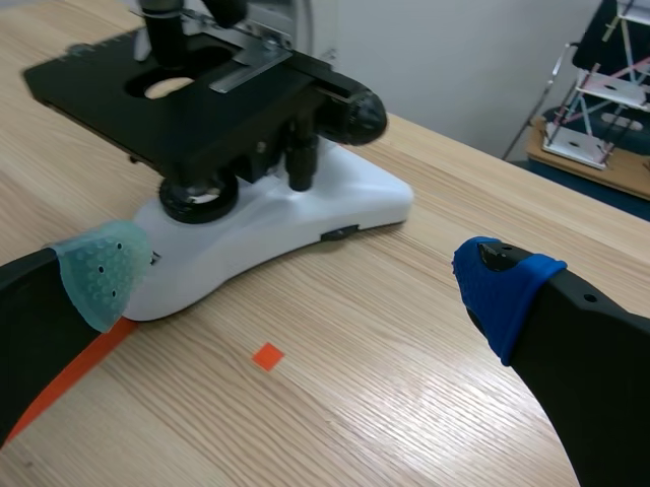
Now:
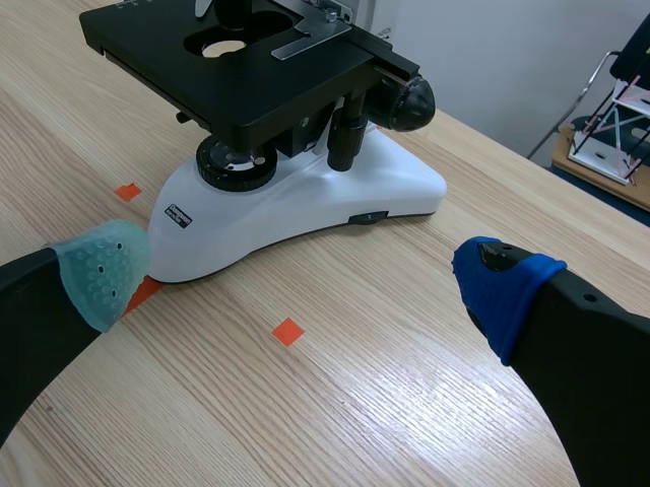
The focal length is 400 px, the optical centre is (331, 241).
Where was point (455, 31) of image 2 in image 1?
[418, 40]
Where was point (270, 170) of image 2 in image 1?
[232, 199]
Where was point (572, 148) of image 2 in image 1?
[545, 140]
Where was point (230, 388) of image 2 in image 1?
[213, 420]
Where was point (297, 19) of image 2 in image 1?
[236, 51]
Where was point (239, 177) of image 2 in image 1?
[201, 208]
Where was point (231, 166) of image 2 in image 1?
[193, 199]
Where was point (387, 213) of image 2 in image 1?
[358, 226]
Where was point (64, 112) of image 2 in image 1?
[31, 163]
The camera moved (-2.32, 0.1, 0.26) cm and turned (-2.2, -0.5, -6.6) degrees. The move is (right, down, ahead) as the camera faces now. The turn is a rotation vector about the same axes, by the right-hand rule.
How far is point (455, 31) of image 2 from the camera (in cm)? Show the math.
In image 1: (418, 40)
Lens distortion: small
Corrected for the turn = (418, 40) rotated by (2.2, 0.5, 6.6) degrees = (447, 32)
Parallax in x = 447 - 455 = -8 px, too small to triangulate
Depth by eye ≈ 124.7 cm
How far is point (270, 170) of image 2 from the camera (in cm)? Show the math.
In image 1: (232, 199)
Lens distortion: small
Corrected for the turn = (232, 199) rotated by (2.2, 0.5, 6.6) degrees = (242, 173)
Parallax in x = 242 - 270 = -28 px
Pixels from centre = 242 - 331 = -89 px
Depth = (focal length · move right - pixels from centre · move ahead) / parallax = (400 · (-2.32) - (-89) · 0.26) / (-28) = (-928 - (-23.14)) / (-28) = -904.86 / (-28) = 32.3 cm
